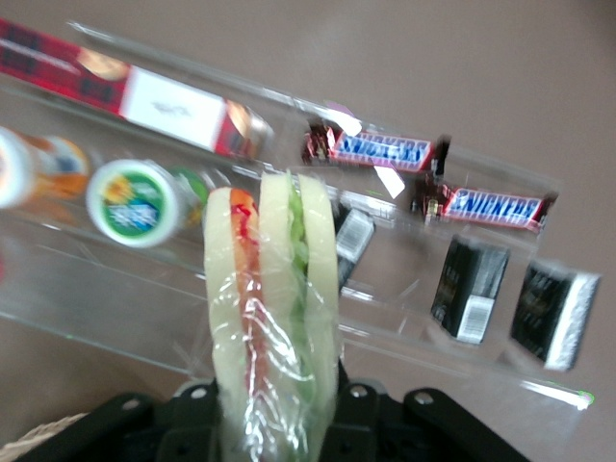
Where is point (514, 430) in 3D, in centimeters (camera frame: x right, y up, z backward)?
(24.0, -23.7, -43.6)

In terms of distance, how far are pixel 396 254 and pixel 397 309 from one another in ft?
0.21

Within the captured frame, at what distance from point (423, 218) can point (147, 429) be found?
31.7 centimetres

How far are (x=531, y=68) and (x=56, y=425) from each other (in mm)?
660

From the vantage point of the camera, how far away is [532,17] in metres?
0.38

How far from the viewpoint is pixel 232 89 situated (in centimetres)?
38.8

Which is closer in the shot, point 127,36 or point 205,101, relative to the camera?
point 205,101

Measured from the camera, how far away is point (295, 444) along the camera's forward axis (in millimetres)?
105

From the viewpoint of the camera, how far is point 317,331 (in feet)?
0.40

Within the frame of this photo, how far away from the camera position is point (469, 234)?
1.308 feet

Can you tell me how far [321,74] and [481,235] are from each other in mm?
241

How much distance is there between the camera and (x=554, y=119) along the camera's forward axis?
393mm

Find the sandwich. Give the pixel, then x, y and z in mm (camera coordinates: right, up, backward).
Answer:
(272, 318), at (-13, -28, -121)

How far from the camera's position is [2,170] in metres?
0.23

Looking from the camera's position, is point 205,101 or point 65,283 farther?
point 65,283

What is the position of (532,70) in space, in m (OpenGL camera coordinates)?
(0.233, 0.170, -0.388)

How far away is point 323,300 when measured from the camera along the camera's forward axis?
4.93 inches

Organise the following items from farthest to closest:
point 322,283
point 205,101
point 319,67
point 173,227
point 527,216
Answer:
point 319,67, point 527,216, point 205,101, point 173,227, point 322,283
